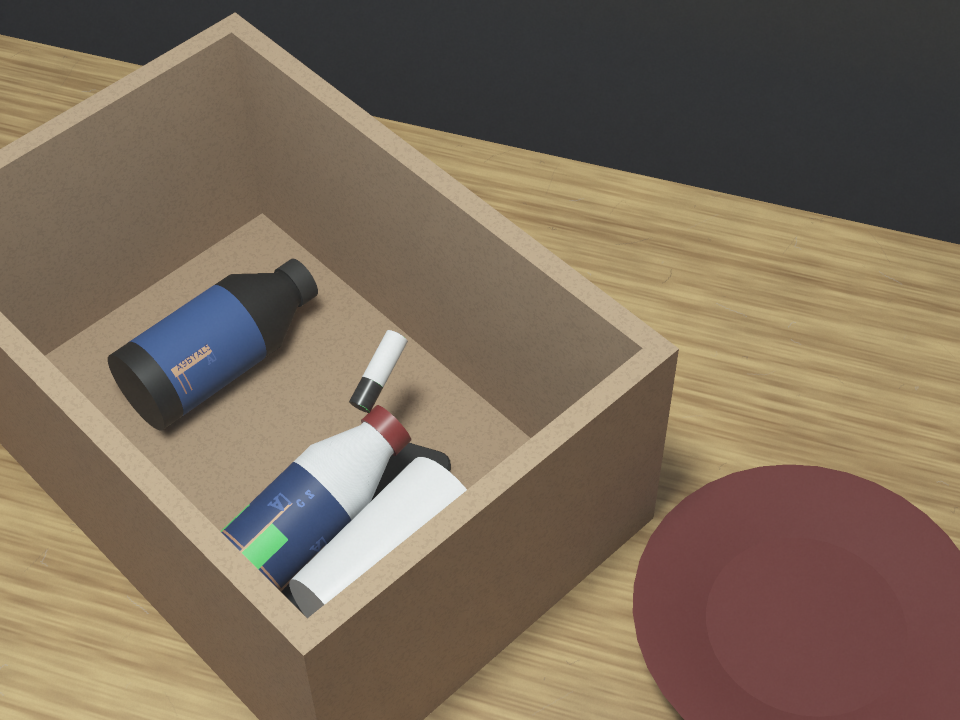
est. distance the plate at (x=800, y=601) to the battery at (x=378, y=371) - 285 millimeters.
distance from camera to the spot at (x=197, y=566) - 790 millimeters.
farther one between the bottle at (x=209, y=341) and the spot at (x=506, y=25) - The spot at (x=506, y=25).
